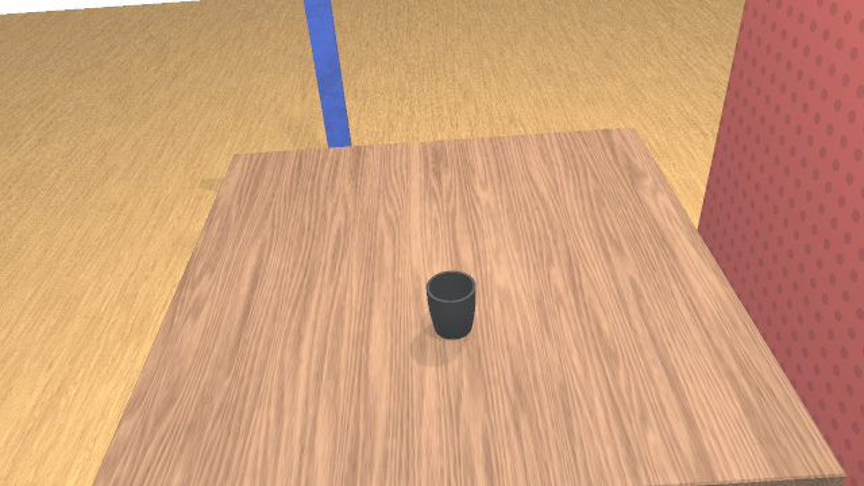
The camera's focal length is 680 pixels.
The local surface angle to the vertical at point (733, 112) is 0°.
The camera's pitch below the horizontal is 36°.
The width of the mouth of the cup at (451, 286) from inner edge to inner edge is 5.1 centimetres.
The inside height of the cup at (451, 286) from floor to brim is 5.7 centimetres.
